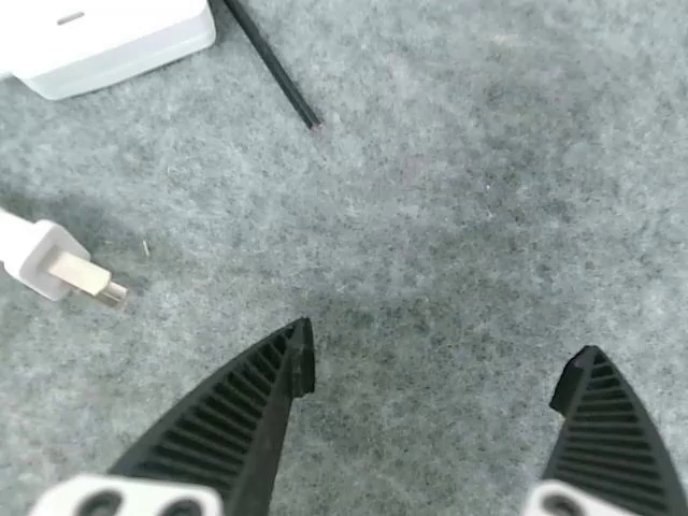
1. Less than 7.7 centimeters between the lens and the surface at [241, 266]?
no
